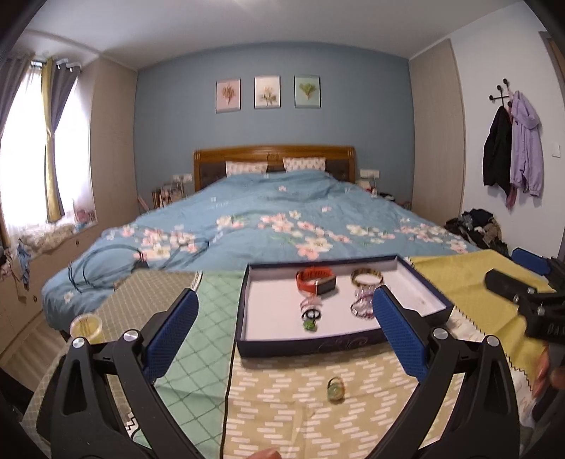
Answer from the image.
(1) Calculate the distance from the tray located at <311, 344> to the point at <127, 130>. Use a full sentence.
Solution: The direct distance between the tray located at <311, 344> and the point at <127, 130> works out to 3.01 m.
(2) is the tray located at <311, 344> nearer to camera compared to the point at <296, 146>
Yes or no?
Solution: Yes
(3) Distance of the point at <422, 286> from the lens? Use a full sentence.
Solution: Along the camera's viewing axis, the point at <422, 286> is 0.31 m out.
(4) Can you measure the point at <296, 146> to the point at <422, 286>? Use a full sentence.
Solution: The distance from the point at <296, 146> to the point at <422, 286> is 2.15 m.
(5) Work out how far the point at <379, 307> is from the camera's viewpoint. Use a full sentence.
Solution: From where the picture was taken, the point at <379, 307> is about 0.10 m away.
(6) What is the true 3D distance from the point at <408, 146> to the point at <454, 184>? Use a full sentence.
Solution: distance from the point at <408, 146> to the point at <454, 184> is roughly 0.88 m
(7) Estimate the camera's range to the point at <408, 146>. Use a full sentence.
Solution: The point at <408, 146> is at a depth of 2.27 m.
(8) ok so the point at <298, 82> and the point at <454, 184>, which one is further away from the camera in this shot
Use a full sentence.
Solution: Depth comparison of the point at <298, 82> and the point at <454, 184>: the farther is the point at <298, 82>.
